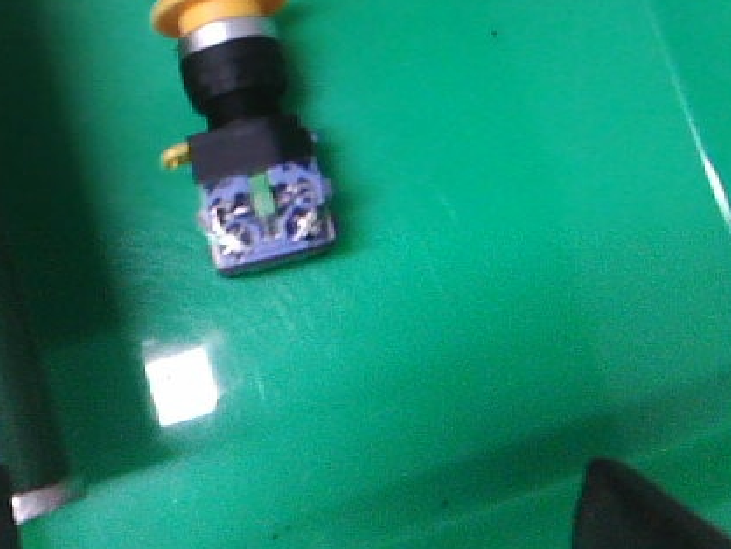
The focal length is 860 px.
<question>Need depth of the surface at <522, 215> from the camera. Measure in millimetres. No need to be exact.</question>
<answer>264</answer>
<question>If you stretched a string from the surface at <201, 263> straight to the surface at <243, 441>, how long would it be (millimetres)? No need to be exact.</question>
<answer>55</answer>
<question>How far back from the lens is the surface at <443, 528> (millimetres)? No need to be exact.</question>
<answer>248</answer>
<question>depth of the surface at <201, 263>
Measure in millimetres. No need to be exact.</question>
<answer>256</answer>
